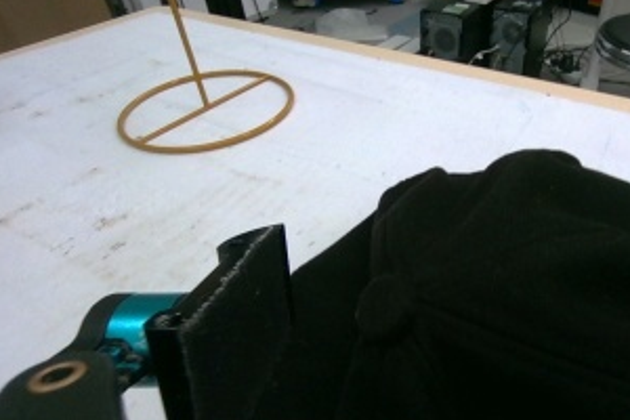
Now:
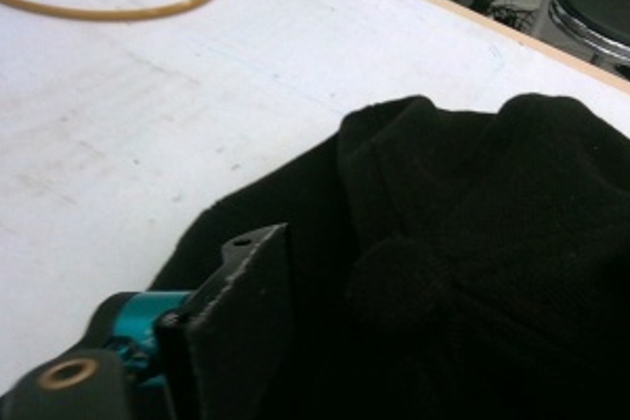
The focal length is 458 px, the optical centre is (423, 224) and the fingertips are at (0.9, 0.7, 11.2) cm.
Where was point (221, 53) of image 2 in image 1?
[296, 156]
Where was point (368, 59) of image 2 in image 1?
[411, 137]
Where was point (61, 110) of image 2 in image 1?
[191, 220]
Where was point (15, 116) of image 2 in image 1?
[163, 230]
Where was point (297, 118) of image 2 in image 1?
[356, 197]
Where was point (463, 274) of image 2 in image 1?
[424, 293]
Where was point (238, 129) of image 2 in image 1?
[312, 213]
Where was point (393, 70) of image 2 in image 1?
[433, 142]
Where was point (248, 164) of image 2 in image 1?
[320, 240]
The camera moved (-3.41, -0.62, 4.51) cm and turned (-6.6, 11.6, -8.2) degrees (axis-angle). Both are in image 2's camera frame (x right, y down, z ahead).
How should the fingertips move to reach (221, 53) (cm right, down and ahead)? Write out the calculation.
In image 1: (296, 156)
Lens distortion: small, but there's too little parallax to triangulate reliably
Depth ≈ 29.3 cm
Right of the camera = (x − centre x) × depth ÷ focal length = (221 − 423) × 29.3 ÷ 458 = -12.9 cm
Down from the camera = (y − centre y) × depth ÷ focal length = (53 − 224) × 29.3 ÷ 458 = -10.9 cm
From the fingertips = (right, down, depth) − fingertips = (-12.9, -10.9, 29.3) − (0.9, 0.7, 11.2) = (-13.8, -11.6, 18.1) cm
Between the fingers? no
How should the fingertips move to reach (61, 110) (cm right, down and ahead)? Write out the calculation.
In image 1: (191, 220)
Lens distortion: small
Corrected for the turn = (191, 220) rotated by (6.6, -11.6, 8.2) degrees = (63, 117)
Shift in y = 117 − 110 = 7 px, too small to triangulate
Depth ≈ 22.9 cm
Right of the camera ≈ -18.3 cm
Down from the camera ≈ -5.8 cm
From the fingertips = (right, down, depth) − fingertips = (-18.3, -5.8, 22.9) − (0.9, 0.7, 11.2) = (-19.2, -6.5, 11.7) cm
Between the fingers? no
